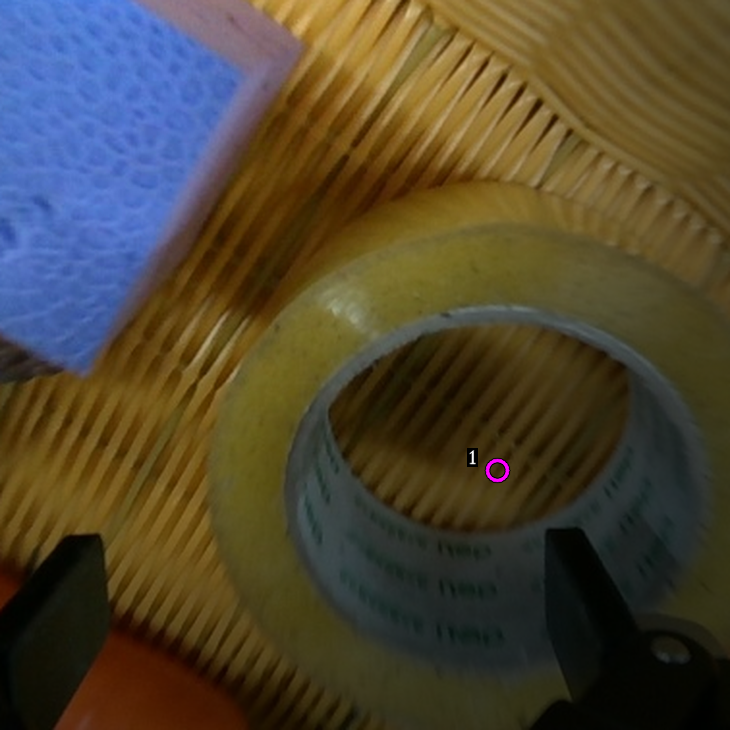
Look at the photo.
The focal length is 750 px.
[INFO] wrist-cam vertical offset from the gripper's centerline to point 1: Up 0.8 cm.
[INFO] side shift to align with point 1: Right 4.0 cm.
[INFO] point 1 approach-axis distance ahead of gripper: 2.0 cm.
